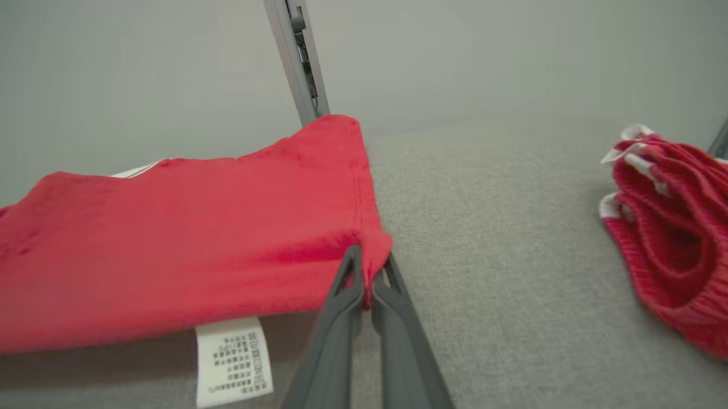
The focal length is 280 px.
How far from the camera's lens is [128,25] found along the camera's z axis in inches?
18.81

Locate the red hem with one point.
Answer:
(372,250)

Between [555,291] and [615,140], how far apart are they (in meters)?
0.22

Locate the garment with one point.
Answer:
[171, 256]

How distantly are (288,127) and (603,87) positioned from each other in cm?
65.6

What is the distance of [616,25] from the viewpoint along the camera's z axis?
19.01 inches

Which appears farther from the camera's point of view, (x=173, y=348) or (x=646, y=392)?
(x=173, y=348)

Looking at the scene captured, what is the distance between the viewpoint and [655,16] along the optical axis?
0.47m

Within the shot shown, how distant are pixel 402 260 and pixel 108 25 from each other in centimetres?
68.2

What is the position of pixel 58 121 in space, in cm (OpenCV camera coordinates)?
(-66.5, -22.9, 57.8)

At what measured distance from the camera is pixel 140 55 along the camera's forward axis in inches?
20.09

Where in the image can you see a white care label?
(233,360)

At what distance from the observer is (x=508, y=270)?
167 millimetres

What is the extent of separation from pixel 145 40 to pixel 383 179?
22.22 inches

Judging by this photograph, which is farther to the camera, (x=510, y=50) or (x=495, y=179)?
(x=510, y=50)

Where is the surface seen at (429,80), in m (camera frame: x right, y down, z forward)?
(0.131, -0.292, 0.556)

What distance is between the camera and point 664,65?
514 mm

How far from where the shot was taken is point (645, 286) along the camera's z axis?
0.472 feet

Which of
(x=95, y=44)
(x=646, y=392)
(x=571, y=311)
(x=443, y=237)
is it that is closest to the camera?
(x=646, y=392)

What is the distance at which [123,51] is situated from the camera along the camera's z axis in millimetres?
504
